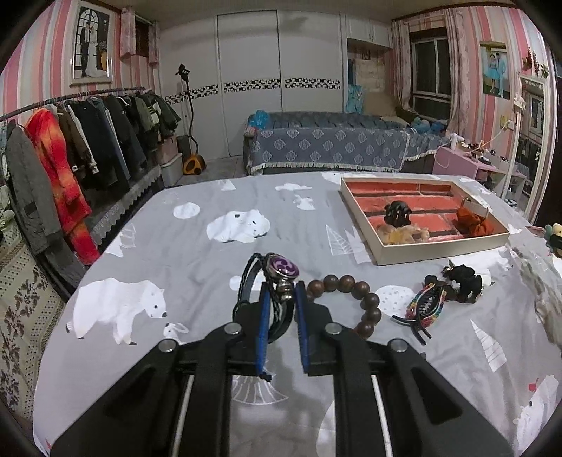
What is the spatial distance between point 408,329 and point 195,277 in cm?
26.9

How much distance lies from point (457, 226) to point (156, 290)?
1.742 feet

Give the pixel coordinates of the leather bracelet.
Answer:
(272, 281)

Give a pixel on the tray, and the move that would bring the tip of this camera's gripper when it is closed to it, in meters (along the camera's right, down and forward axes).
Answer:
(422, 258), offset (0.204, 0.005, 0.134)

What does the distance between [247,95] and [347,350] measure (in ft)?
11.647

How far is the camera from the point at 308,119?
2.819 m

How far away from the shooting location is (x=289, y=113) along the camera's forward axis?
296.1 centimetres

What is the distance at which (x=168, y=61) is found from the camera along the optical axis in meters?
2.270

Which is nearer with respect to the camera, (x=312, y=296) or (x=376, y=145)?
(x=312, y=296)

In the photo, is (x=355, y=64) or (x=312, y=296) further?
(x=355, y=64)

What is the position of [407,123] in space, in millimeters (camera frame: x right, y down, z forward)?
(1917, -1627, 2573)

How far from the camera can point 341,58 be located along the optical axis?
2561 millimetres

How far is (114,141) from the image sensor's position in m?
1.127

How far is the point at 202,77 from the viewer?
2.568m

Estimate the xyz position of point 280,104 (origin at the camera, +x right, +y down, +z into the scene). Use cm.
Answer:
(-2.1, -197.2, 299.1)

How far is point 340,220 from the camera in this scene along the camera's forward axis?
37.0 cm

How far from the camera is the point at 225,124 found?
3.063m

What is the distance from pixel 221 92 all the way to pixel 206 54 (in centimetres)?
74.2

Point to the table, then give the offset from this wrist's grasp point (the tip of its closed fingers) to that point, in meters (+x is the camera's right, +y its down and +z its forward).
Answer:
(197, 252), offset (-0.127, -0.001, 0.178)

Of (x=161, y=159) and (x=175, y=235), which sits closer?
(x=175, y=235)
